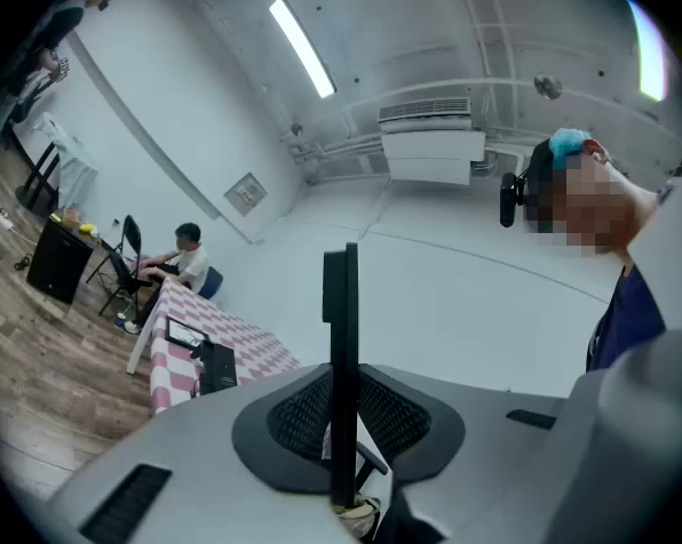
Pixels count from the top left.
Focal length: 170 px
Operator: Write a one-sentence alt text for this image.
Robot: Fisheye view past a gripper of a person wearing a head-mounted device and another person seated across the room.
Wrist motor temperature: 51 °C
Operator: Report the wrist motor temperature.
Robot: 51 °C
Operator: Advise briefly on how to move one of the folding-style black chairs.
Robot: Grip the frame firmly and lift it.
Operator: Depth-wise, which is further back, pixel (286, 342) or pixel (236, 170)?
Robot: pixel (236, 170)
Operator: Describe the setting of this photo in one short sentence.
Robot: It is a white-walled indoor room with a wood-look floor and bright ceiling lights.
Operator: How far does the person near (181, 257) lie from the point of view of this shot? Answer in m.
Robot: 1.4
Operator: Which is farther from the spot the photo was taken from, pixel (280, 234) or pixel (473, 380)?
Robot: pixel (280, 234)
